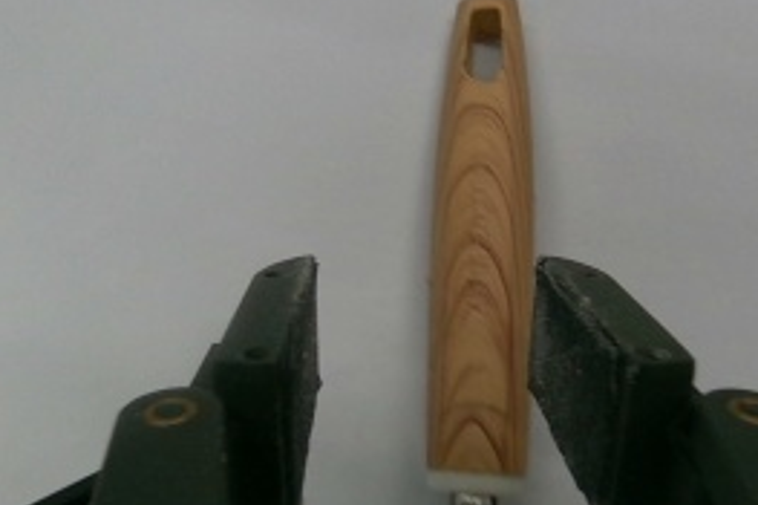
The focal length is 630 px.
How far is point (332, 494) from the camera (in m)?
0.148
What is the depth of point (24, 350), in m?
0.164
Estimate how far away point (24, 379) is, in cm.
16.2
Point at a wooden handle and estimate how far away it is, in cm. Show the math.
Location: (485, 189)
Edges: (433, 235), (531, 235)
Size in the image = 531 - 433 = 98 px
Real size ~ 2.2 cm
Depth = focal length * real size / size in the image = 630 * 2.2 / 98 = 14.1 cm
